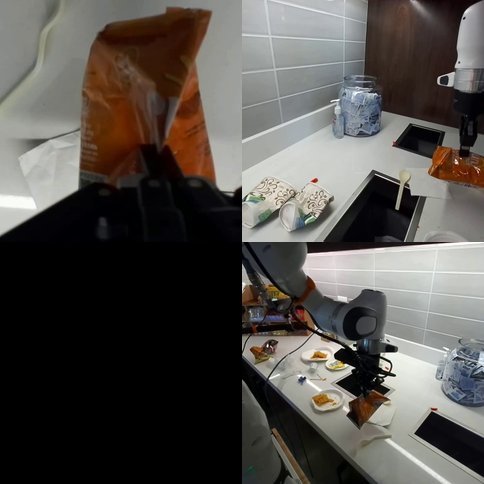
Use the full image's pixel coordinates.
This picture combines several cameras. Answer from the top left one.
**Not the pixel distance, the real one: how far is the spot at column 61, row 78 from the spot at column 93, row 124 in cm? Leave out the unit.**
13.2

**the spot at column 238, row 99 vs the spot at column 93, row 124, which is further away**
spot at column 238, row 99

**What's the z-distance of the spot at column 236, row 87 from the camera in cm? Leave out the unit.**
31.2

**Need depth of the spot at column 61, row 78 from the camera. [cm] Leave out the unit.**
29.5

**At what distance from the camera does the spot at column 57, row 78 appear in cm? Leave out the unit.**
29.4

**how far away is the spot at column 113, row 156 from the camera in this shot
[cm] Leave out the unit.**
16.9

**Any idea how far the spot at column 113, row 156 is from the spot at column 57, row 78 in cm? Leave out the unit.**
14.4

